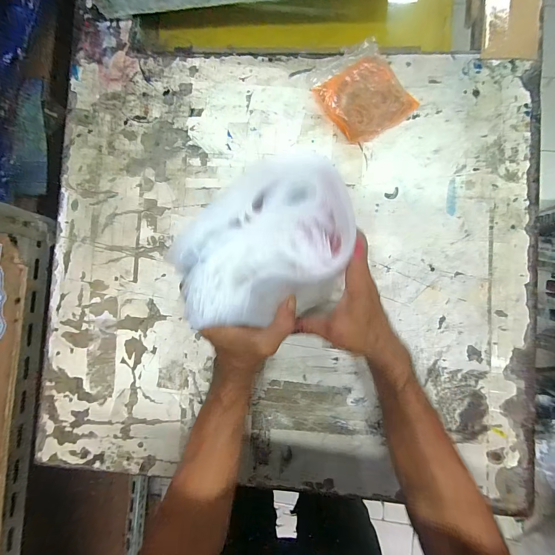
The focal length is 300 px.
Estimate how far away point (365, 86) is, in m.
0.415
